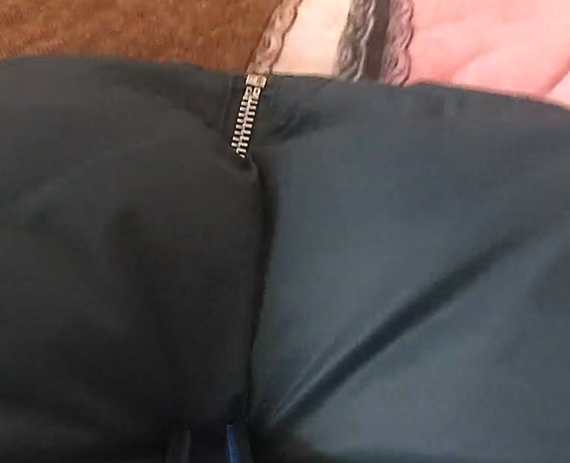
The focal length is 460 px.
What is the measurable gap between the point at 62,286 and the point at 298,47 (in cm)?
17.1

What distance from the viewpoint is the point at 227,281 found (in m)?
0.109

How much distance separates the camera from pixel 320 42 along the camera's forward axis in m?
0.214

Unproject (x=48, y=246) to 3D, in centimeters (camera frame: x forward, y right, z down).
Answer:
(8.7, -4.8, 0.2)

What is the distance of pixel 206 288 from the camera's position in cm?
10.6

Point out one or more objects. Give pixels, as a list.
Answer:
- jacket (465, 304)

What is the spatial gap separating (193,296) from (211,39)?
0.163 m

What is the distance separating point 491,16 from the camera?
0.776ft

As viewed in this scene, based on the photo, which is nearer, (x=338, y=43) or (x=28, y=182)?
(x=28, y=182)

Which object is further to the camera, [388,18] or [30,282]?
[388,18]

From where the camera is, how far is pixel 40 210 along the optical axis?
8.8 cm

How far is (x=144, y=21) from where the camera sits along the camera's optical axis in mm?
234

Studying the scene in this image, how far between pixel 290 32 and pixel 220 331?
17.1 centimetres

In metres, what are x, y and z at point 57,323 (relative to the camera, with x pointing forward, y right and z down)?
(0.084, -0.046, 0.018)

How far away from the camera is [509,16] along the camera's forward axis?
23.9 centimetres

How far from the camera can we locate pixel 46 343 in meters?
0.083

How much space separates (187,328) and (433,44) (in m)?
0.192
